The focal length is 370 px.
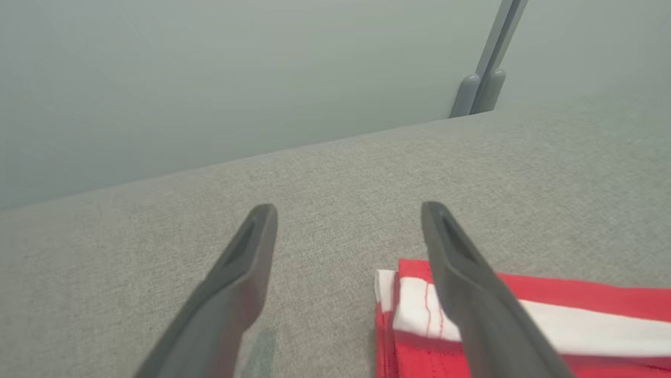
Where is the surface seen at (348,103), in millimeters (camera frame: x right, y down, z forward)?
(20, -131, 562)

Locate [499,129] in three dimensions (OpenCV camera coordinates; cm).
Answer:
(13.8, -5.0, 30.3)

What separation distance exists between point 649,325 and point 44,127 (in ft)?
1.741

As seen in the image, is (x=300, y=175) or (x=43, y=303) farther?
(x=300, y=175)

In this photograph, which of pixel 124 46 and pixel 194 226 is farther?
pixel 124 46

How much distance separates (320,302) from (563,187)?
189 millimetres

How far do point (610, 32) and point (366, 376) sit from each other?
875mm

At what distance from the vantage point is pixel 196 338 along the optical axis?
0.066 metres

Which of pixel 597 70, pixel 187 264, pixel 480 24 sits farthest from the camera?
pixel 597 70

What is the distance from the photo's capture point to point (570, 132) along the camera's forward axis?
309 mm

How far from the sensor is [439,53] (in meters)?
0.565

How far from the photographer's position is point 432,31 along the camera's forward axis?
20.96 inches

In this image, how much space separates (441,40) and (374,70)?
119mm

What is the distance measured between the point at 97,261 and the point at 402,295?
14.8 cm

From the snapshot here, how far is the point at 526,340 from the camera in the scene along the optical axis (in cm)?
6.4

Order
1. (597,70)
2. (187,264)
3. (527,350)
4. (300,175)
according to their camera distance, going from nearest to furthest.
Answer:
(527,350) < (187,264) < (300,175) < (597,70)

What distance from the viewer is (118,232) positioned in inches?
7.95

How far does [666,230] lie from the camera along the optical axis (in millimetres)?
226

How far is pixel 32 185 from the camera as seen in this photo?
44.0 cm

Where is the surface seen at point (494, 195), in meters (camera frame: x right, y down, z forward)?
(0.103, 0.004, 0.238)

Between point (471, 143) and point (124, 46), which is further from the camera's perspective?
point (124, 46)

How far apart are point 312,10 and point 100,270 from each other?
0.366 m

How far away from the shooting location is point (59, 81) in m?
0.375
